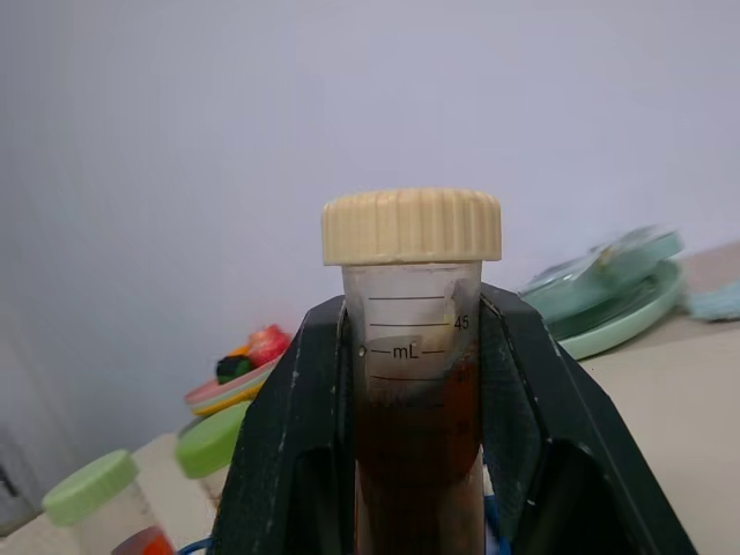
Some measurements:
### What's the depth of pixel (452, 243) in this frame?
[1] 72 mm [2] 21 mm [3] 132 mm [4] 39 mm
[1]

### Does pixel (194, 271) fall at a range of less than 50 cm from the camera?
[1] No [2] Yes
[1]

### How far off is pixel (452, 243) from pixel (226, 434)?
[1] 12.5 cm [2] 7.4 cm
[1]

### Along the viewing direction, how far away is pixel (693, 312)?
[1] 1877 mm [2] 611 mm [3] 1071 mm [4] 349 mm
[4]

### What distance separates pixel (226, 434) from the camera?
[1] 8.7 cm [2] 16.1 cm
[2]

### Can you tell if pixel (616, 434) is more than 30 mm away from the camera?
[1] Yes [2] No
[1]

